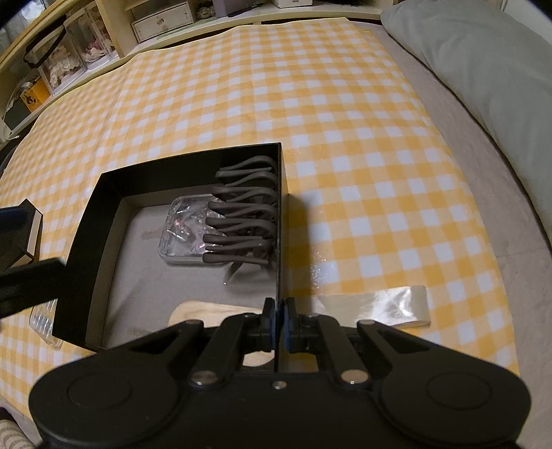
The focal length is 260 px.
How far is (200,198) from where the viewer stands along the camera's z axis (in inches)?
9.90

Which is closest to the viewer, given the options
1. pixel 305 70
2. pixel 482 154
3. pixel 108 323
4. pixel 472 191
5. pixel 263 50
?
pixel 108 323

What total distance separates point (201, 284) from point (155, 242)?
7.5 centimetres

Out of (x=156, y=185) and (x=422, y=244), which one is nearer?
(x=422, y=244)

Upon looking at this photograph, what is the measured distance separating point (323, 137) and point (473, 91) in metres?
0.256

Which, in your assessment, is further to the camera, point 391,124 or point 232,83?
point 232,83

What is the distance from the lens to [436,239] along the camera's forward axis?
0.216 meters

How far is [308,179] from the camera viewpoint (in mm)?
258

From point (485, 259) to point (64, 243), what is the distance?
0.518 meters

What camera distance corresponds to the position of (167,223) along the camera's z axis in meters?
0.250

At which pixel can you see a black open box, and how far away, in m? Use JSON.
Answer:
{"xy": [104, 193], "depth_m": 0.222}

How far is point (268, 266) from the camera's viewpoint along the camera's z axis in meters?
0.221

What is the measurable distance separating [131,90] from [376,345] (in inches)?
21.94

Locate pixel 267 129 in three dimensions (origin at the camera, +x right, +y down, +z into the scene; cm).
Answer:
(-1.6, -13.5, 29.4)

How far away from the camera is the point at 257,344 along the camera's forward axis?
92 millimetres

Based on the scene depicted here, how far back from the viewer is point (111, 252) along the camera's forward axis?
0.770 ft

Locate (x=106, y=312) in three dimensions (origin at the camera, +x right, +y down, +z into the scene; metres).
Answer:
(-0.183, 0.076, 0.216)

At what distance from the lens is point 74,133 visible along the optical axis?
1.195 feet

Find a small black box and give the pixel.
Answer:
(24, 231)
